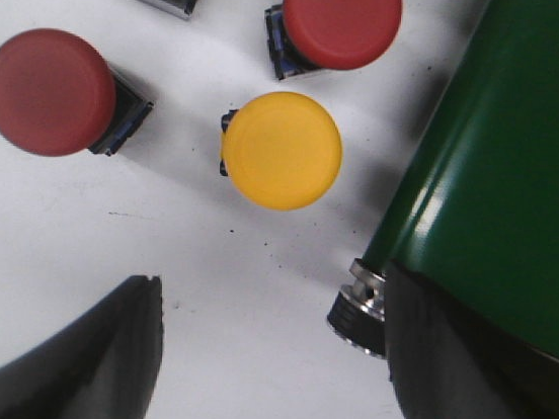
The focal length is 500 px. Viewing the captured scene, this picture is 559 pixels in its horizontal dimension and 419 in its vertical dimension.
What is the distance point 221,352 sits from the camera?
24.3 cm

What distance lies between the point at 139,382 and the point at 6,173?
15.8cm

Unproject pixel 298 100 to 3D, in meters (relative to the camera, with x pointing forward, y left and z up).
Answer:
(0.156, -0.006, 0.034)

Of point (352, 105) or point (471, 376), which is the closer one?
point (471, 376)

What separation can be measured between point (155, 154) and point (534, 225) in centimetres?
15.6

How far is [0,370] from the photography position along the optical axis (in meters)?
0.077

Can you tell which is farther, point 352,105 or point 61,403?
point 352,105

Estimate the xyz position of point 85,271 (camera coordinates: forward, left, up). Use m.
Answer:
(0.230, 0.089, -0.029)

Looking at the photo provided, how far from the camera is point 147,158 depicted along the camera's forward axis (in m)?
0.225

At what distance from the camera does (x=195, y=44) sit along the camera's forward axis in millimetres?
220

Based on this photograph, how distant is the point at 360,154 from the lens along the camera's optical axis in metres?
0.234

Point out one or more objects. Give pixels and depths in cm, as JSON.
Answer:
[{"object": "belt", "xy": [515, 172], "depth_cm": 17.1}, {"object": "white table", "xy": [50, 234], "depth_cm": 22.6}]

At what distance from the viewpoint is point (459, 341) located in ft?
0.296

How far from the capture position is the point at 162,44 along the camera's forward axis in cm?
21.9

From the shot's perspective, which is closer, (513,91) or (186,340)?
(513,91)

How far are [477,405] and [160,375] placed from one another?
190 millimetres

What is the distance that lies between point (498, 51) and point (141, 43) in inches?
5.73

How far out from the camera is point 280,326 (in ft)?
0.801
